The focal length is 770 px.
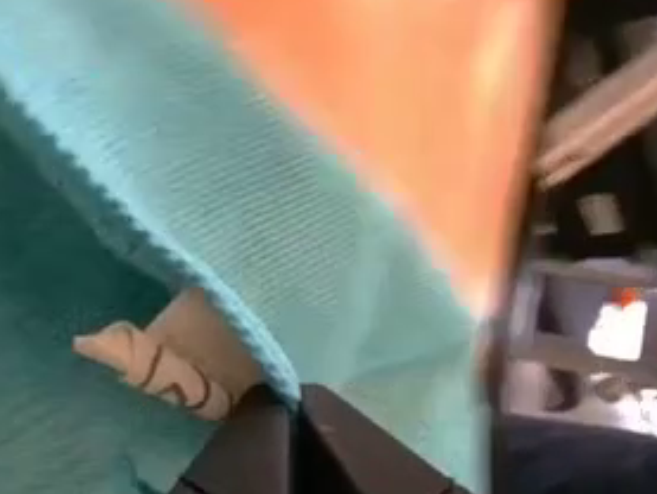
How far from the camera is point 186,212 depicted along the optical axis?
5.84 inches

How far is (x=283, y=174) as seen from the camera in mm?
171

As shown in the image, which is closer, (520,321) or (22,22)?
(22,22)

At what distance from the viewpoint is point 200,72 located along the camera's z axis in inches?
5.98

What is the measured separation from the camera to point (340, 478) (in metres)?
0.075

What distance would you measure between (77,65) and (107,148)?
0.015 m

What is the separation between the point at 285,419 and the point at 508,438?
0.871ft

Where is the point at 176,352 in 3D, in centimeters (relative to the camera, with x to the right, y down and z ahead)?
(-2.3, 1.6, 11.2)

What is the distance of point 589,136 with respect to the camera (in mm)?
380

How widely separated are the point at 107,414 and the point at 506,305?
0.231 metres

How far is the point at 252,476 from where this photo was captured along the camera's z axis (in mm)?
72

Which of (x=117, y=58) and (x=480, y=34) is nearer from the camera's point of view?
(x=117, y=58)

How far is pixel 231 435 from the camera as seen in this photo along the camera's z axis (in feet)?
0.268

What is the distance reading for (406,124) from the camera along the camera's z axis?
0.256 m

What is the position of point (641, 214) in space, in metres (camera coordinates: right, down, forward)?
(0.212, -0.021, 0.567)

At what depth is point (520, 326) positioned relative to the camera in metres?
0.354

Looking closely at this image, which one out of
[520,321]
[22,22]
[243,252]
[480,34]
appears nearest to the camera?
[22,22]

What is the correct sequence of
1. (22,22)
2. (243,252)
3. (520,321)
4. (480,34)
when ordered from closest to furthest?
(22,22), (243,252), (480,34), (520,321)

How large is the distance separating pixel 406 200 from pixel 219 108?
4.31 inches

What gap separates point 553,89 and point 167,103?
280 millimetres

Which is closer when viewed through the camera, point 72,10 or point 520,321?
point 72,10

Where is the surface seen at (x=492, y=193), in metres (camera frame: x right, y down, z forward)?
(0.064, -0.021, 0.323)

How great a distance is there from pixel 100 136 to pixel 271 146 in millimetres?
44
